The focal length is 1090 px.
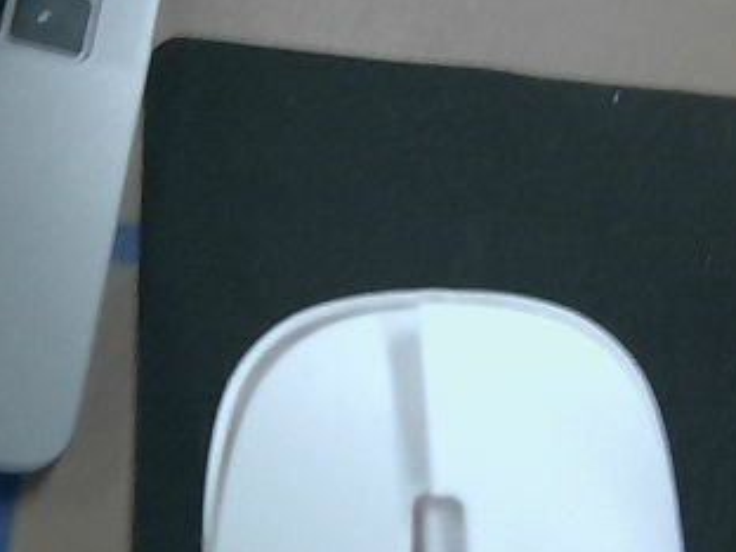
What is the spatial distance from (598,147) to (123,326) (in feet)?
0.445

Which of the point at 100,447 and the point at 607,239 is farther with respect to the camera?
the point at 607,239

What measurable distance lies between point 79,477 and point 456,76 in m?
0.141

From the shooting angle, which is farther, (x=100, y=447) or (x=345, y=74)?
(x=345, y=74)

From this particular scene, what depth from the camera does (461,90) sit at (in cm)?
28.8

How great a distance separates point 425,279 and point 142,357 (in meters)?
0.070

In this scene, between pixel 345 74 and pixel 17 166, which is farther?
pixel 345 74

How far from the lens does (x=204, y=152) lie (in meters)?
0.259

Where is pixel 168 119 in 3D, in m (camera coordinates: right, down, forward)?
(-0.048, -0.037, 0.260)

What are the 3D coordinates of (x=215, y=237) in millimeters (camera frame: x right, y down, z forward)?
(-35, -9, 252)

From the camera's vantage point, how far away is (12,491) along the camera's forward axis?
220mm

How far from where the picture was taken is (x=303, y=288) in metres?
0.254

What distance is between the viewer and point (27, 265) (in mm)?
233

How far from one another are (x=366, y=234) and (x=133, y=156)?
0.190 feet

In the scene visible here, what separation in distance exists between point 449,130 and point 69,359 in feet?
0.371

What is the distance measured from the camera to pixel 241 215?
25.6 cm

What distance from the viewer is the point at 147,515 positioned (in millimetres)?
226

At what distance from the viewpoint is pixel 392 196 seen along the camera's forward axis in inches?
10.61

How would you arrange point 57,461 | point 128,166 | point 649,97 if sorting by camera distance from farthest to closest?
point 649,97 → point 128,166 → point 57,461

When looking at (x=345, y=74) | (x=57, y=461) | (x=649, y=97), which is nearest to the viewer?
(x=57, y=461)

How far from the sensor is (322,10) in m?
0.286

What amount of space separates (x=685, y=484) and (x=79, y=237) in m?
0.154

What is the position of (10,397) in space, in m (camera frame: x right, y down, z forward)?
(-0.073, 0.025, 0.222)
